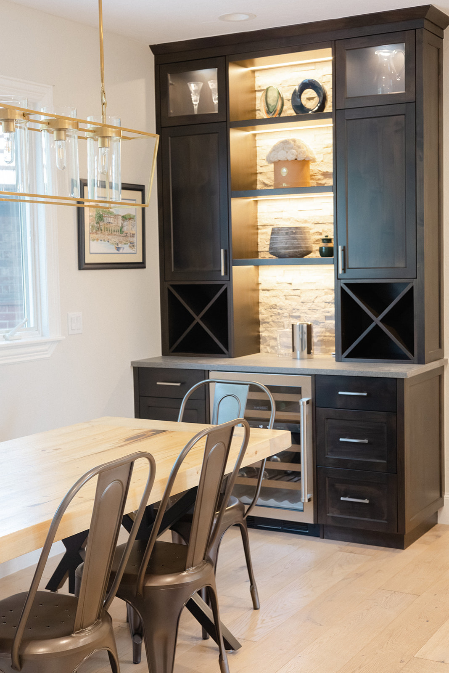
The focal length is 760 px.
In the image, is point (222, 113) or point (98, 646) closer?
point (98, 646)

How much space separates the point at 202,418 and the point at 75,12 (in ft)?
7.22

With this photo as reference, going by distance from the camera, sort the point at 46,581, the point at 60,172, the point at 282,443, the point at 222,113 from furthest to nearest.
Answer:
the point at 222,113 > the point at 46,581 > the point at 282,443 > the point at 60,172

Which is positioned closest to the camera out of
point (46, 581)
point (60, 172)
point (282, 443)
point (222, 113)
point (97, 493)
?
point (97, 493)

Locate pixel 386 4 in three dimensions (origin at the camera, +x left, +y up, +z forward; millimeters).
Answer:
(-796, 1623, 3703)

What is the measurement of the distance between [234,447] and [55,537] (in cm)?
99

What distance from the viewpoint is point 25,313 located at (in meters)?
3.76

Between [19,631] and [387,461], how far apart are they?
2365mm

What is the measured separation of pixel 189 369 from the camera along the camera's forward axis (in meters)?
4.28

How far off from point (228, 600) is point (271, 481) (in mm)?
925

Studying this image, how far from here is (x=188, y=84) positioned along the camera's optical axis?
444 centimetres

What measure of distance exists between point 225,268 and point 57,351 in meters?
1.10

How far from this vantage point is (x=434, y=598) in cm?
321

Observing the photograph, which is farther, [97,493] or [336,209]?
[336,209]

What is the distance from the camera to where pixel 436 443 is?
4133mm

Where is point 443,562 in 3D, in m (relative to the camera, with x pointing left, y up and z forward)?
(-1.05, -1.08, 3.62)

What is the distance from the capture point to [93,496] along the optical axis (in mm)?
2109

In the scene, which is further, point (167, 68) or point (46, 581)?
point (167, 68)

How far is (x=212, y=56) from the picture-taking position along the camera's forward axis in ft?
14.1

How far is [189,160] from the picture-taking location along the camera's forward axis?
14.6ft

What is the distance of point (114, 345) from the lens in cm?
427

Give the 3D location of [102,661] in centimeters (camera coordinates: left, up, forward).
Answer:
(45, -119, 277)

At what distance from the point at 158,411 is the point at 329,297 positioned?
121cm
